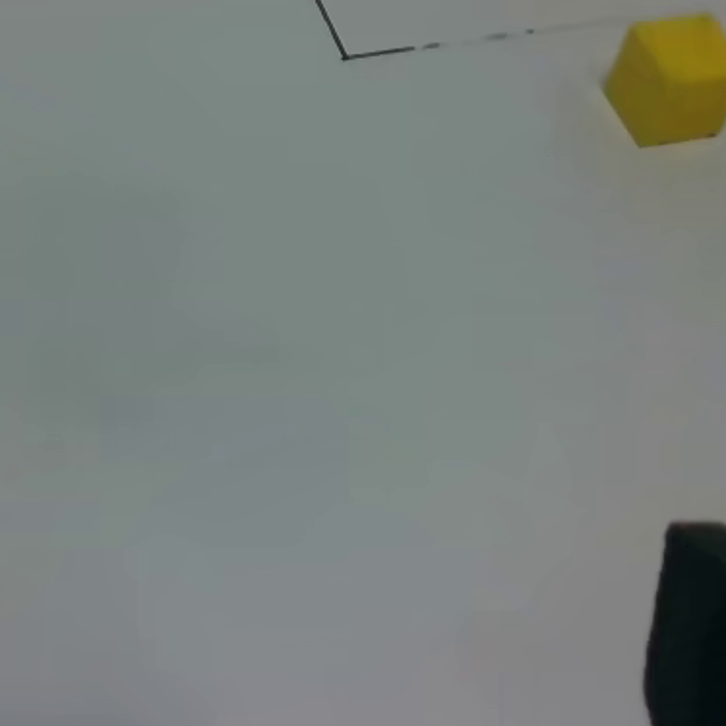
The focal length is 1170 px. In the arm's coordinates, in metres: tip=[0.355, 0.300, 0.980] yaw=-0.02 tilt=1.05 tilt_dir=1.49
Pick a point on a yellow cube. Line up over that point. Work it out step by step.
Yellow cube: at (674, 86)
Going straight down, the gripper lands: below the picture
Offset right in the picture ~ 0.206 m
Offset up in the picture ~ 0.306 m
Picture right, in the arm's axes = (cos(yaw), sin(yaw)) = (cos(-0.02), sin(-0.02)) = (1.000, -0.020)
Picture up, in the arm's axes = (-sin(yaw), cos(yaw)) = (0.020, 1.000)
Move = offset right * picture right + offset up * picture up = 0.206 * (1.000, -0.020) + 0.306 * (0.020, 1.000) = (0.212, 0.302) m
Goal = tip + move = (0.355, 0.300) + (0.212, 0.302) = (0.567, 0.602) m
Length of the move = sqrt(0.212**2 + 0.302**2) = 0.369 m
Lined up to begin with (within 0.02 m)? 0.369 >= 0.02, so no
